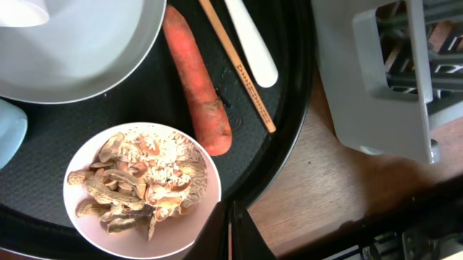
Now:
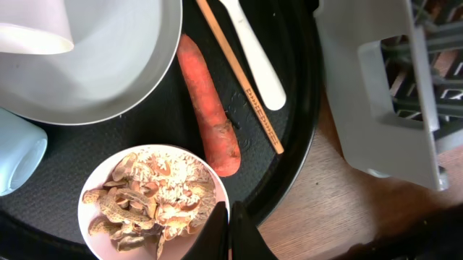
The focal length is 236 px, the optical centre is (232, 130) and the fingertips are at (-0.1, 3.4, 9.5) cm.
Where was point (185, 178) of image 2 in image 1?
[175, 157]
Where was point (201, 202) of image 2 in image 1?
[192, 182]
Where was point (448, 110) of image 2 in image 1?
[441, 84]
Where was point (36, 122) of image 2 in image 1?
[13, 101]
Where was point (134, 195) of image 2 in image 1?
[122, 175]
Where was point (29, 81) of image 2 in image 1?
[3, 58]
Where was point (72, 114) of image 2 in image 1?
[52, 92]
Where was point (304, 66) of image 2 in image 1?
[297, 41]
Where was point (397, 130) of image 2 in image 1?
[391, 104]
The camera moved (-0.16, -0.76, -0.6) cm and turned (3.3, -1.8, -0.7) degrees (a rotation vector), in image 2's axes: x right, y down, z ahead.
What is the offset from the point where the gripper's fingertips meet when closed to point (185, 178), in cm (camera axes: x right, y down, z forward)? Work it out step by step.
In image 1: (175, 157)
Lens distortion: small
With the camera's turn undone = (175, 157) rotated by (-3.3, 1.8, 0.7) degrees = (182, 170)
Parallax in y = 170 − 178 = -8 px, too small to triangulate
Depth ≈ 21.3 cm
Right of the camera = (x − centre x) × depth / focal length = (185 − 232) × 21.3 / 236 = -4.2 cm
Down from the camera = (y − centre y) × depth / focal length = (178 − 130) × 21.3 / 236 = 4.3 cm
From the fingertips = (right, down, depth) − fingertips = (-4.2, 4.3, 21.3) − (-0.1, 3.4, 9.5) = (-4.1, 0.9, 11.8) cm
Is that point where the fingertips would close? no
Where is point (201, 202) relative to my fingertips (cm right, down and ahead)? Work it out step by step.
In image 1: (192, 182)
Lens distortion: small
With the camera's turn undone = (192, 182) rotated by (-3.3, 1.8, 0.7) degrees = (198, 196)
Parallax in y = 196 − 202 = -6 px, too small to triangulate
Depth ≈ 21.9 cm
Right of the camera = (x − centre x) × depth / focal length = (201 − 232) × 21.9 / 236 = -2.9 cm
Down from the camera = (y − centre y) × depth / focal length = (202 − 130) × 21.9 / 236 = 6.7 cm
From the fingertips = (right, down, depth) − fingertips = (-2.9, 6.7, 21.9) − (-0.1, 3.4, 9.5) = (-2.8, 3.3, 12.4) cm
Is that point where the fingertips would close? no
